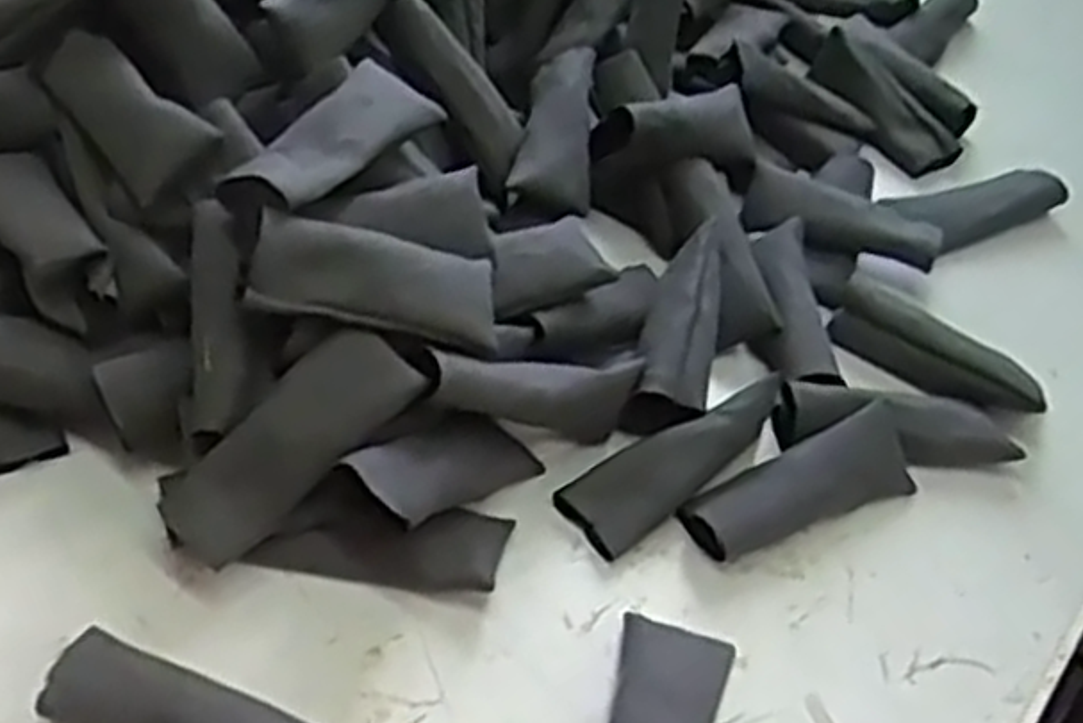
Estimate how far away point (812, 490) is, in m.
0.513
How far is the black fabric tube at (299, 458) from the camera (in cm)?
48.2
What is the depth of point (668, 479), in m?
0.517
